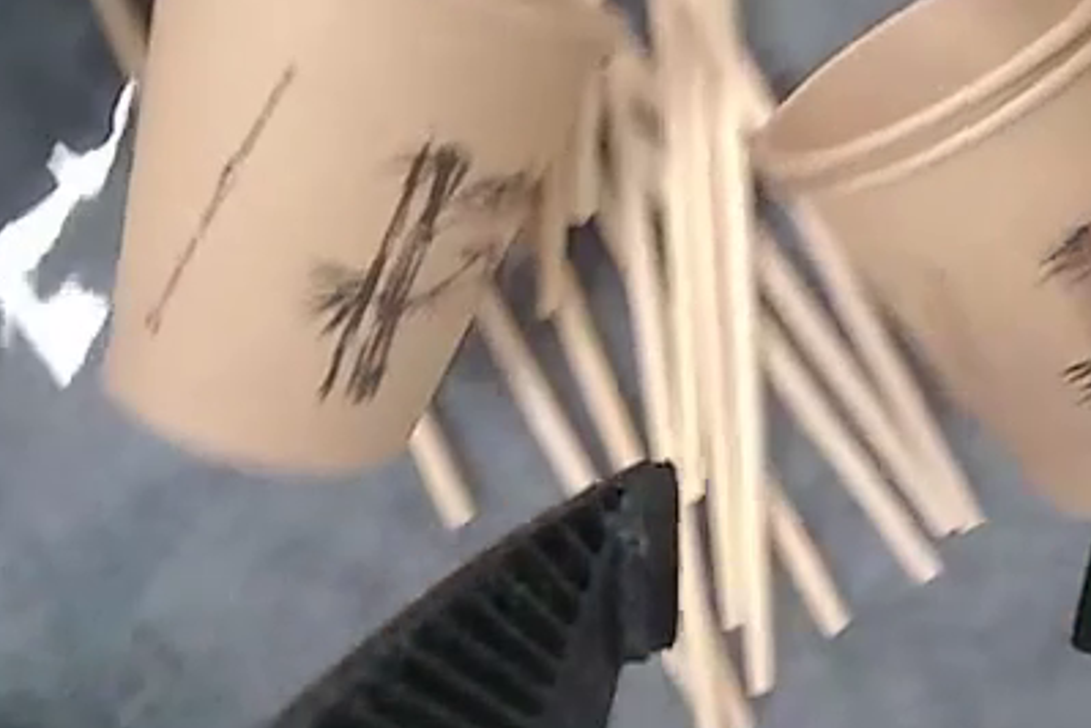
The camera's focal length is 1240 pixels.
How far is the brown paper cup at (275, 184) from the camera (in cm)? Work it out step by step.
Physical size ≈ 5.8 cm
Endpoints: (139, 133), (495, 267)
Apparent size = sqrt((495 - 139)^2 + (267 - 133)^2) = 380 px
Depth = focal length * physical size / apparent size = 1240 * 5.8 / 380 = 18.9 cm
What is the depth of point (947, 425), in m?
0.28
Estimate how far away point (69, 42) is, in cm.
24.2
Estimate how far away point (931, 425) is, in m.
0.28
